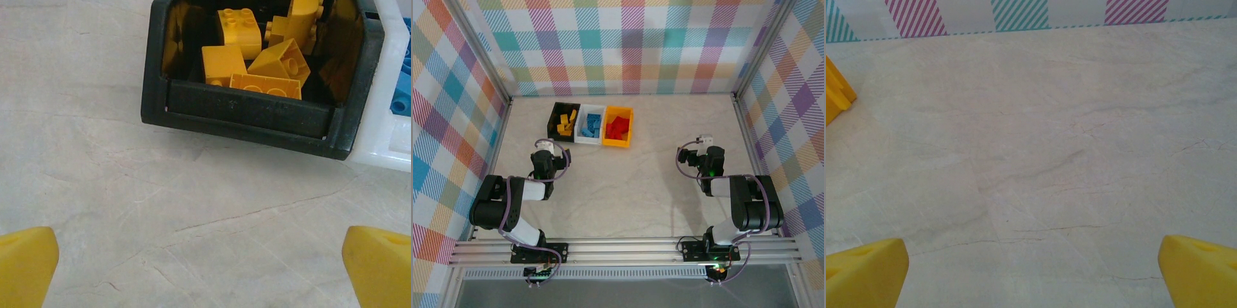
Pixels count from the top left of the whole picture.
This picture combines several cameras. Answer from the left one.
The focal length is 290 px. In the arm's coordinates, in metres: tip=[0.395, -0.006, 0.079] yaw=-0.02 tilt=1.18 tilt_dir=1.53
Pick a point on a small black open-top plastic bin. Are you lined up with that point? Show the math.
Small black open-top plastic bin: at (245, 107)
Spot straight below the gripper: (194, 289)
Error right in the picture: about 0.027 m
Error up in the picture: about 0.083 m
Picture right, in the arm's axes = (cos(yaw), sin(yaw)) = (cos(-0.02), sin(-0.02)) = (1.000, -0.020)
Picture up, in the arm's axes = (-sin(yaw), cos(yaw)) = (0.020, 1.000)
Move = error right * picture right + error up * picture up = 0.027 * (1.000, -0.020) + 0.083 * (0.020, 1.000) = (0.029, 0.082) m
Goal = tip + move = (0.395, -0.006) + (0.029, 0.082) = (0.424, 0.076) m
Length of the move = sqrt(0.029^2 + 0.082^2) = 0.087 m
Lined up (within 0.02 m)? 0.087 >= 0.02, so no
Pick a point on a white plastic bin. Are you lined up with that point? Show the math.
White plastic bin: at (395, 144)
Spot straight below the gripper: (194, 289)
Error right in the picture: about 0.104 m
Error up in the picture: about 0.058 m
Picture right, in the arm's axes = (cos(yaw), sin(yaw)) = (cos(-0.02), sin(-0.02)) = (1.000, -0.020)
Picture up, in the arm's axes = (-sin(yaw), cos(yaw)) = (0.020, 1.000)
Move = error right * picture right + error up * picture up = 0.104 * (1.000, -0.020) + 0.058 * (0.020, 1.000) = (0.105, 0.056) m
Goal = tip + move = (0.395, -0.006) + (0.105, 0.056) = (0.500, 0.050) m
Length of the move = sqrt(0.105^2 + 0.056^2) = 0.119 m
Lined up (within 0.02 m)? 0.119 >= 0.02, so no
